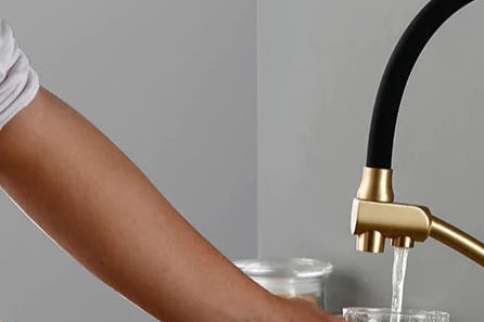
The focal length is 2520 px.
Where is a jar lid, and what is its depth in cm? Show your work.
Location: (285, 268)
Edge pixels: (234, 263), (332, 269)
Size in pixels = sqrt((332 - 234)**2 + (269 - 263)**2) = 98 px
Real size ~ 10.4 cm
Depth = focal length * real size / size in pixels = 2520 * 10.4 / 98 = 267.4 cm
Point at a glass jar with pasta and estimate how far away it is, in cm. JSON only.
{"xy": [283, 286], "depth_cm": 264.5}
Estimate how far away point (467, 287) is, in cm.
255.7
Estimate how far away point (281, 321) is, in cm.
208.8
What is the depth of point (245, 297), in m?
2.06
